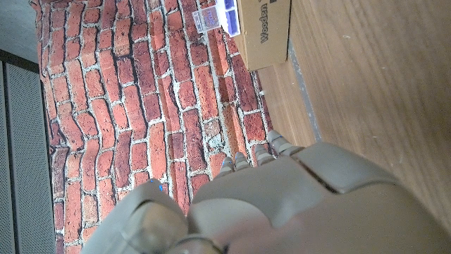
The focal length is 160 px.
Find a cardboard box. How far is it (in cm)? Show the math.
Position in the image: (262, 39)
Opposite edges: (241, 33), (288, 36)
Apparent size = sqrt((288 - 241)^2 + (36 - 33)^2) = 47 px
Actual size ≈ 7.1 cm
Depth = focal length * actual size / apparent size = 160 * 7.1 / 47 = 24.2 cm
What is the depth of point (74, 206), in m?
0.550
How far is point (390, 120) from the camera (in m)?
0.115
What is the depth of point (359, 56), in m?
0.128
